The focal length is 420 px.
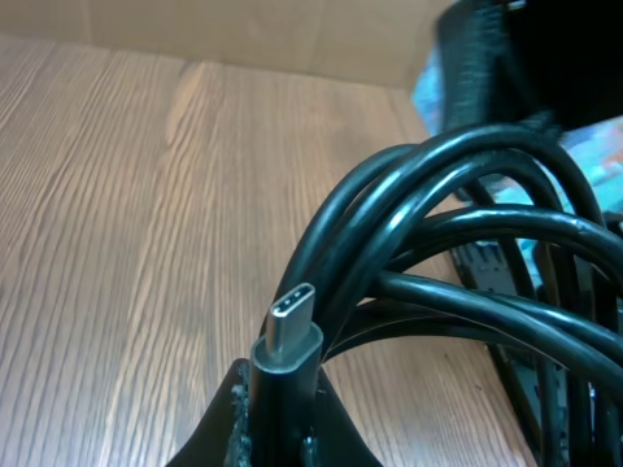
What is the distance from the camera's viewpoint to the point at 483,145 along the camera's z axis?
0.333ft

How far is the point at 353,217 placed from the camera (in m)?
0.092

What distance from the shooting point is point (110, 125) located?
56.4 cm

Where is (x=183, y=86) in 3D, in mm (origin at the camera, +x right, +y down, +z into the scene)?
(-207, -238, 670)

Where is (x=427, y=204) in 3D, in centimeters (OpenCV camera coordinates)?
(2.5, -0.6, 9.5)

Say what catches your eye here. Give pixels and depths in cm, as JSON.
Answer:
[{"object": "plug", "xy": [292, 311], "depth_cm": 7.2}]

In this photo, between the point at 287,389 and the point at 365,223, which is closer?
the point at 287,389

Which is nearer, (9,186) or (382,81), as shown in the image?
(9,186)

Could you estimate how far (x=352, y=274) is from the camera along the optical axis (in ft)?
0.301

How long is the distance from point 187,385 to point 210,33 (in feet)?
1.952

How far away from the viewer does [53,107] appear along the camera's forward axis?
564 millimetres

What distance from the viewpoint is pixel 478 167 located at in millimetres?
102

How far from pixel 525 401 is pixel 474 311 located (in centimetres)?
37.6

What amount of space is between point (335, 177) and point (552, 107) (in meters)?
0.437

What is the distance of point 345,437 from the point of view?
0.062 metres

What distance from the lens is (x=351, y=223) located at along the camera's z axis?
3.62 inches

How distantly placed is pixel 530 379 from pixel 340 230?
40.3 centimetres

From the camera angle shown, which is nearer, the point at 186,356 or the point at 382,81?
the point at 186,356
